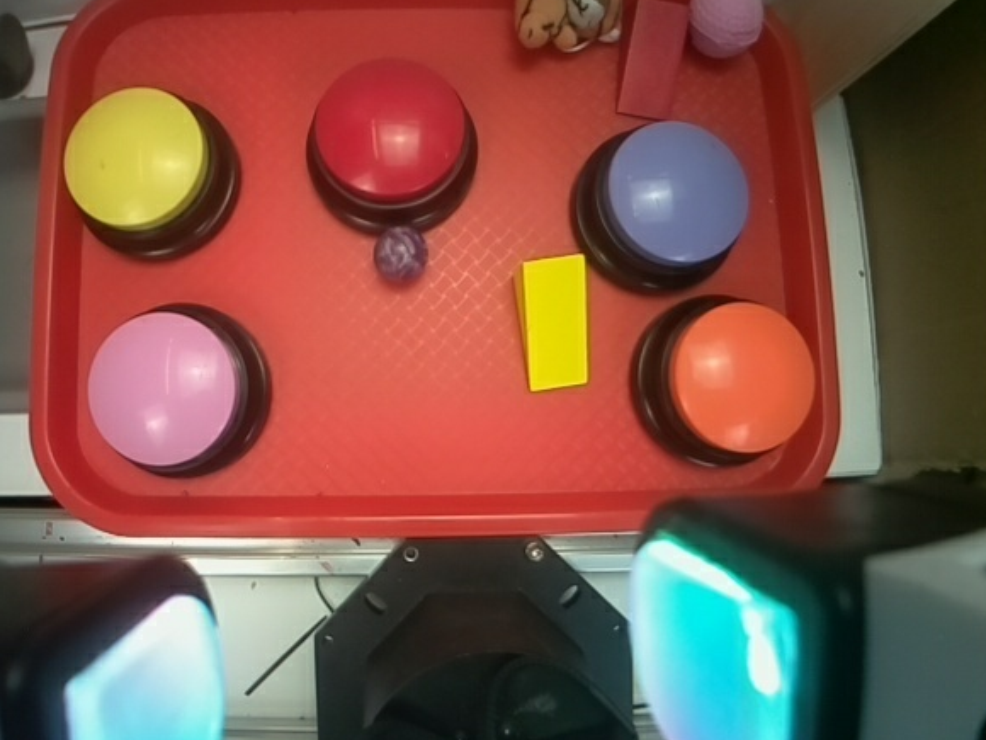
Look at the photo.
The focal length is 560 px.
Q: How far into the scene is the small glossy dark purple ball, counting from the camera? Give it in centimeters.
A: 26.2 cm.
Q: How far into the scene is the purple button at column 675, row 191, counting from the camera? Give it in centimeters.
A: 25.3 cm.
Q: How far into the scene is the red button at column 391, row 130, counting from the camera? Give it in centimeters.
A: 25.2 cm.
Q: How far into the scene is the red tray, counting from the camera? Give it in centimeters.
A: 26.9 cm.
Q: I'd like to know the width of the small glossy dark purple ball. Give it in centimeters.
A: 2.5 cm.
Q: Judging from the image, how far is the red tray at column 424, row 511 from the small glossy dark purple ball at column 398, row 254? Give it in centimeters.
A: 12.2 cm.
